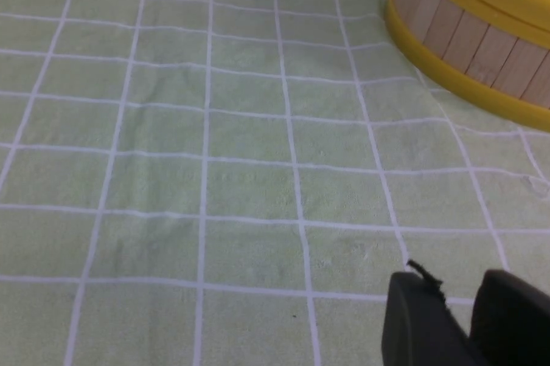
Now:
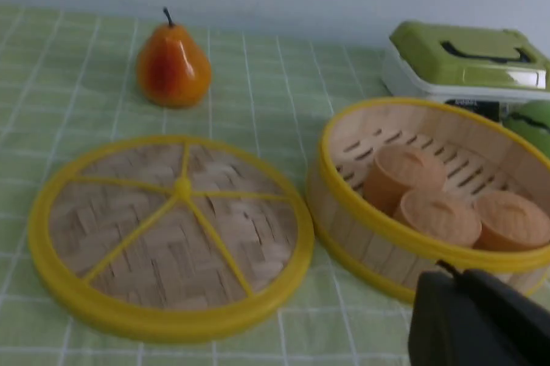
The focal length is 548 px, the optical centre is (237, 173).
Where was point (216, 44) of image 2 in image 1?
out of view
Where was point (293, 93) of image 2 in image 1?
out of view
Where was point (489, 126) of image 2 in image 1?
out of view
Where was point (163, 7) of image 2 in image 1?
out of view
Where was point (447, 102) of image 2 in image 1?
out of view
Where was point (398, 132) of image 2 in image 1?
out of view
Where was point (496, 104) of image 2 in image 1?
out of view
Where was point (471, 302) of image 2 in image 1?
on the gripper
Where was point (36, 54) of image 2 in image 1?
out of view
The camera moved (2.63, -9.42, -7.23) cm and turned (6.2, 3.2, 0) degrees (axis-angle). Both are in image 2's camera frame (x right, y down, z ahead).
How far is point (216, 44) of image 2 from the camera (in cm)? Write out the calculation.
Match in image 1: out of view, so can't triangulate
Depth by eye ≈ 71.6 cm
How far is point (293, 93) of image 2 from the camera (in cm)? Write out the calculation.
Match in image 1: out of view, so can't triangulate
Depth by eye ≈ 64.7 cm
